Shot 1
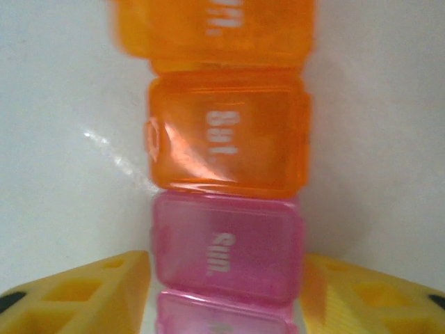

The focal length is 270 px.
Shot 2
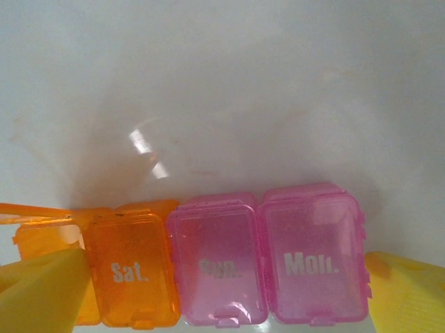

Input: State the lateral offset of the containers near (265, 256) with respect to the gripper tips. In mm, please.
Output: 12 mm to the right
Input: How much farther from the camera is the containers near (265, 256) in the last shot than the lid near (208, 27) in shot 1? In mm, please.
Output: 26 mm
